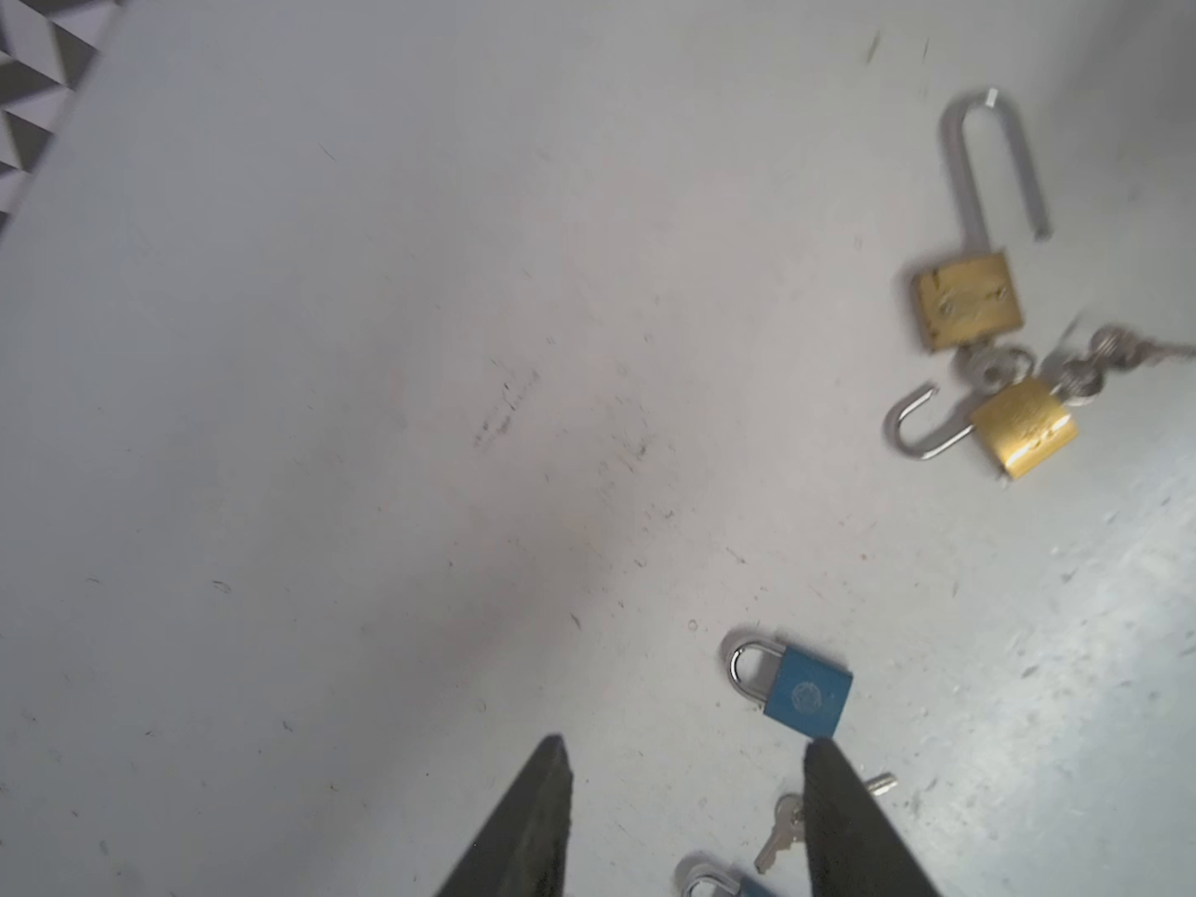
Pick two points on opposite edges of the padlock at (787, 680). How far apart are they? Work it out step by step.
Actual size ≈ 2.4 cm
Opposite edges: (771, 717), (801, 651)
Apparent size = √((801 - 771)² + (717 - 651)²) = 72 px
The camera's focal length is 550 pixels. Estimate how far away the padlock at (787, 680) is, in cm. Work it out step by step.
Distance = focal length × actual size / apparent size = 550 × 2.4 / 72 = 18.3 cm
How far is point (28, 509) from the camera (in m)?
0.284
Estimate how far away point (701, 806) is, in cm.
20.5
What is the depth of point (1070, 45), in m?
0.186
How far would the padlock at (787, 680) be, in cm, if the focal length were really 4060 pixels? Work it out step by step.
Distance = focal length × actual size / apparent size = 4060 × 2.4 / 72 = 135.3 cm
